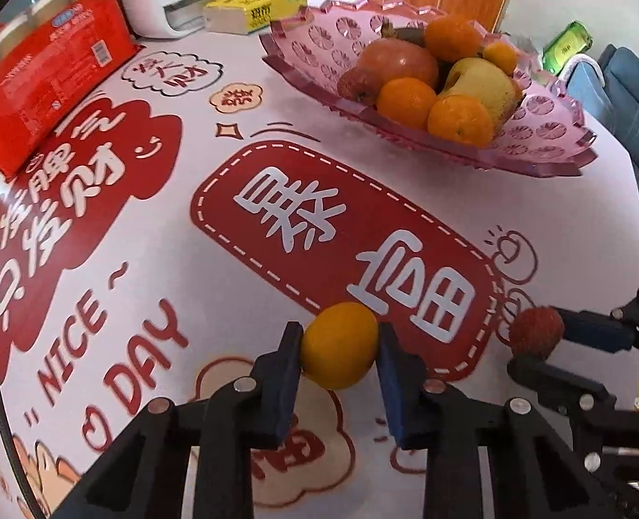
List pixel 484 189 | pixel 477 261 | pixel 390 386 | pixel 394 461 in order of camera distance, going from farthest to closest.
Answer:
1. pixel 484 189
2. pixel 477 261
3. pixel 394 461
4. pixel 390 386

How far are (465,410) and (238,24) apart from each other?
45.5 cm

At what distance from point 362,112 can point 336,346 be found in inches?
3.96

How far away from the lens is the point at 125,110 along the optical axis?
0.238m

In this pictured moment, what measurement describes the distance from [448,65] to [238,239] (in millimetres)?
210

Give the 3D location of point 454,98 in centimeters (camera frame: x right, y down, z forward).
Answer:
(8.0, -9.8, 14.1)

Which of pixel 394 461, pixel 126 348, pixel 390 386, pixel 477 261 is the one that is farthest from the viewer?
pixel 477 261

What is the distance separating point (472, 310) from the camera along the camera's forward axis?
151 millimetres

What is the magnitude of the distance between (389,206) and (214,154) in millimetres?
134

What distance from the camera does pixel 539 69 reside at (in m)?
0.181

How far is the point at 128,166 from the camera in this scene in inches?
7.84

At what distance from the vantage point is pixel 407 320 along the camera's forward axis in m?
0.149

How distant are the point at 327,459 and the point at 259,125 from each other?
0.762 feet

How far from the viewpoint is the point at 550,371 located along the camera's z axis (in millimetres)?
90

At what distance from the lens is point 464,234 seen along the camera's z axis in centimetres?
17.2

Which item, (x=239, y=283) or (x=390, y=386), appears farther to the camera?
(x=239, y=283)

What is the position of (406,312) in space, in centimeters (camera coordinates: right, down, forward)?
(4.7, 2.9, 15.1)

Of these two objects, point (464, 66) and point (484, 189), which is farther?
point (484, 189)

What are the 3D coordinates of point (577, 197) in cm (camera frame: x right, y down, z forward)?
(24.9, -6.1, 19.3)

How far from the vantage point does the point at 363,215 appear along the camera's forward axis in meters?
0.177

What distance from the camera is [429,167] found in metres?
0.195

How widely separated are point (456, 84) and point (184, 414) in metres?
0.230
